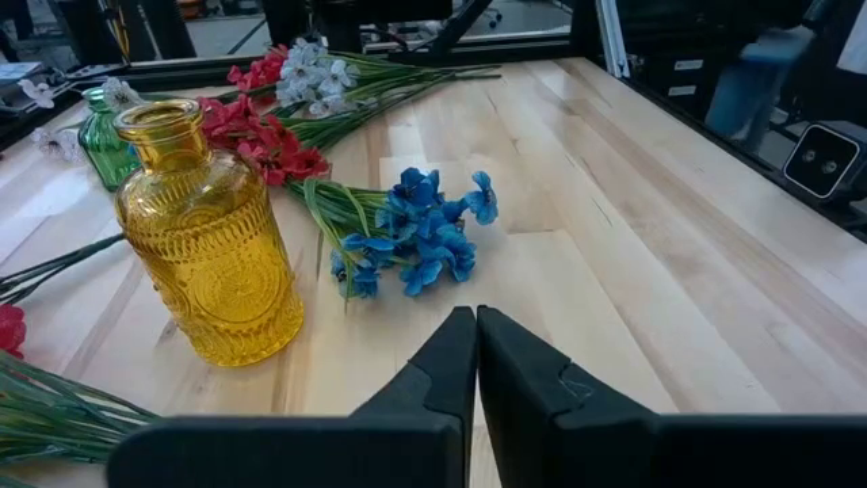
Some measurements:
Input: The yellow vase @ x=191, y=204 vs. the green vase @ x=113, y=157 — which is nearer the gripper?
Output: yellow vase
